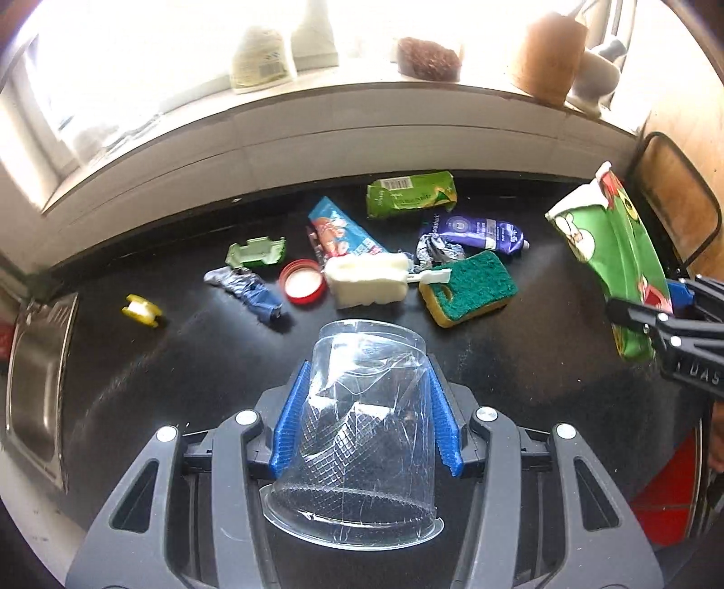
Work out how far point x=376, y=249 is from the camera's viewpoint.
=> 30.9 centimeters
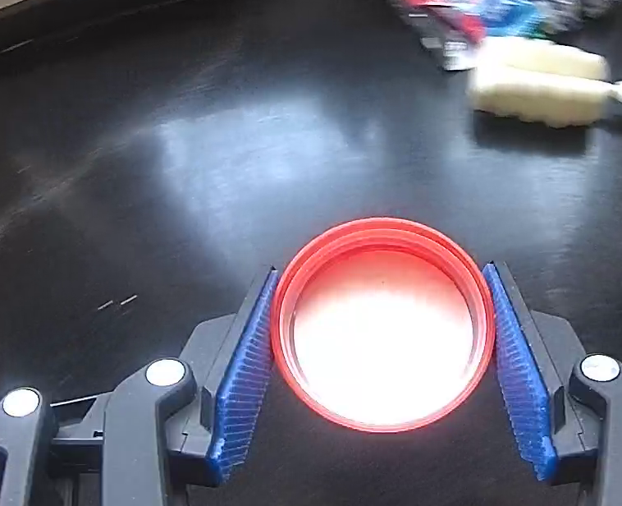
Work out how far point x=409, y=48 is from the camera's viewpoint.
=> 32.7 centimeters
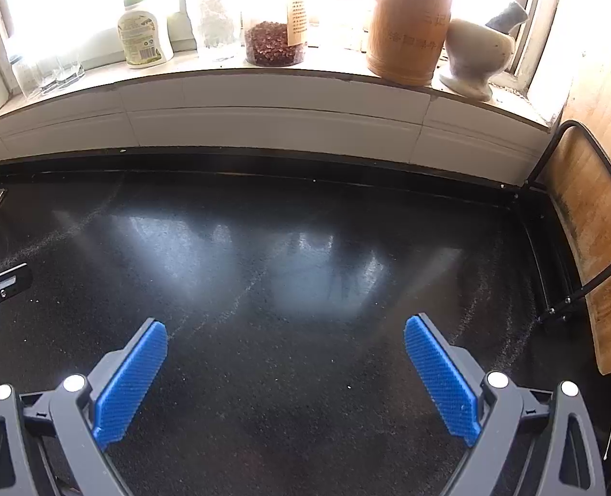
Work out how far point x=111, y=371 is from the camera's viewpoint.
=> 7.3 centimeters
